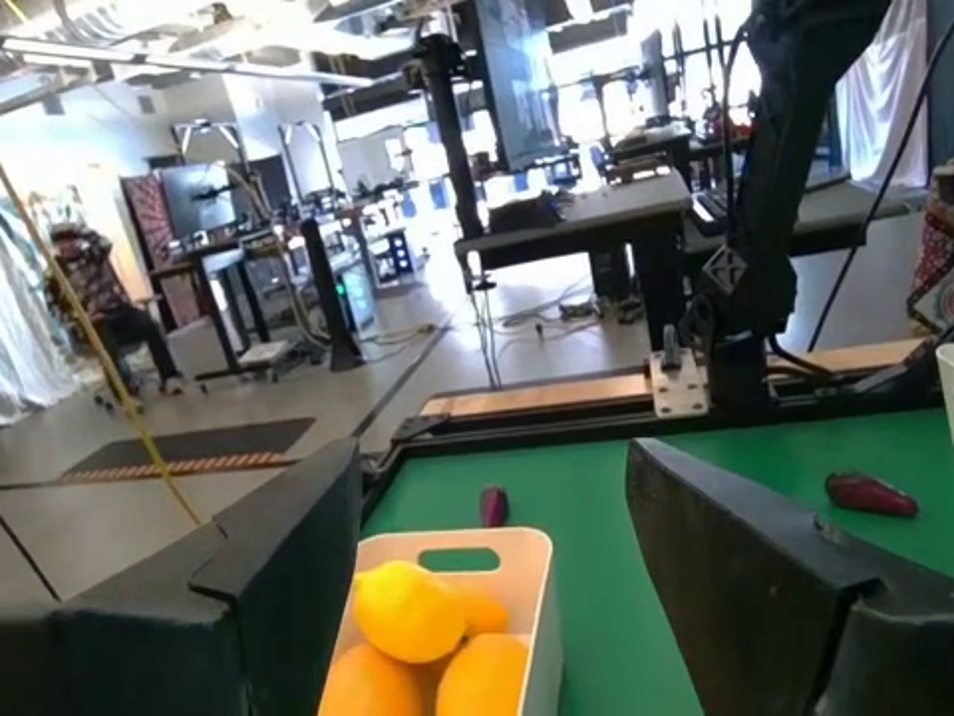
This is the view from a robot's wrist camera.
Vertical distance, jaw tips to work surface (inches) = 10.5
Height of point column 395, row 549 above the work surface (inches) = 2.9
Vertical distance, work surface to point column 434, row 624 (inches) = 3.1
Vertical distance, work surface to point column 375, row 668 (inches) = 2.5
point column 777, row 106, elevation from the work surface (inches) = 11.2
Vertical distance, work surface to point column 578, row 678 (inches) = 0.0
